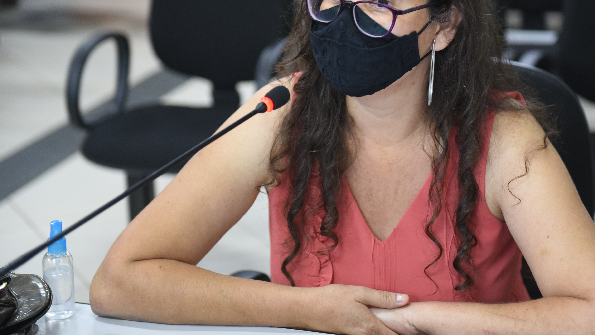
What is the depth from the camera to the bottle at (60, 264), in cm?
156.5
